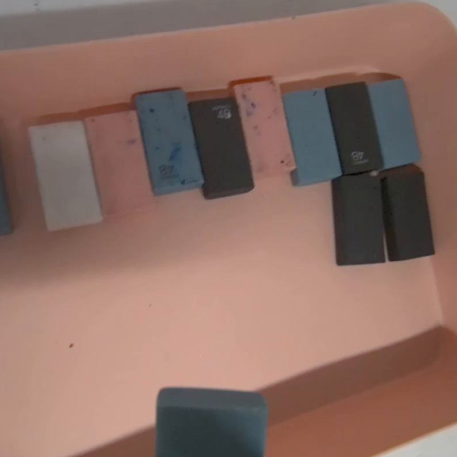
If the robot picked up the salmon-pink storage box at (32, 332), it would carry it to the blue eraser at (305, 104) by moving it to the right in the frame.
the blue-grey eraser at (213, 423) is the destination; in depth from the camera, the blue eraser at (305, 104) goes closer
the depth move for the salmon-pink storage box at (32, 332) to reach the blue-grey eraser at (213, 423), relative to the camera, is closer
